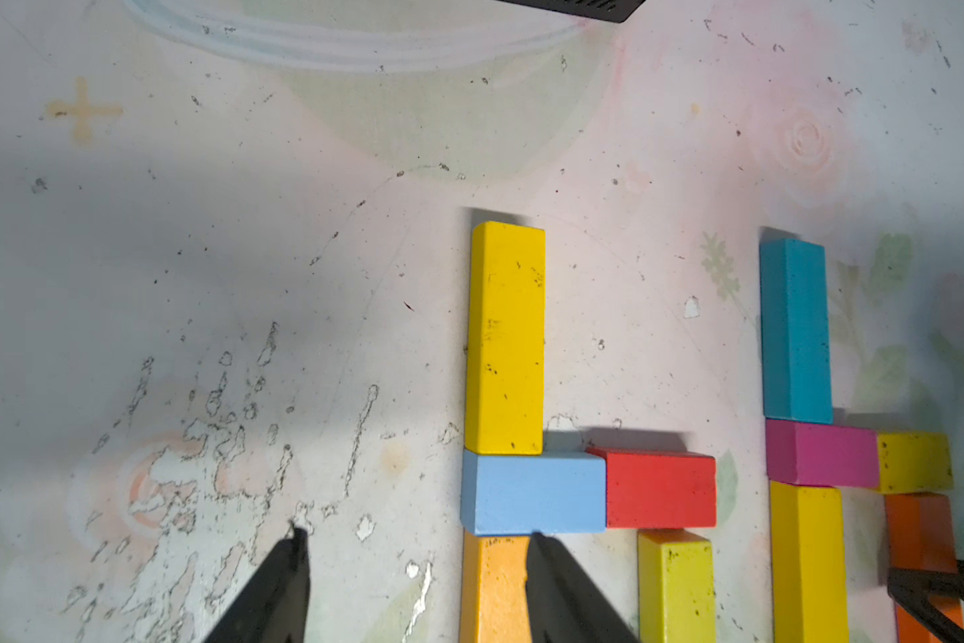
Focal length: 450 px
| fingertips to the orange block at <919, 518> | 313 millimetres |
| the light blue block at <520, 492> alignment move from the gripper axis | 41 millimetres right, then 64 millimetres down |
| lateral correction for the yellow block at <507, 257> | 37 millimetres right |
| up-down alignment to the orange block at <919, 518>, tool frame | 127 millimetres down |
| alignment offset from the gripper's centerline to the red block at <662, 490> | 108 millimetres right, then 80 millimetres down |
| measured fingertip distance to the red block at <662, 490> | 155 millimetres |
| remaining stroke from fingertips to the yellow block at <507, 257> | 112 millimetres |
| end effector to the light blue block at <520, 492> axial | 62 millimetres |
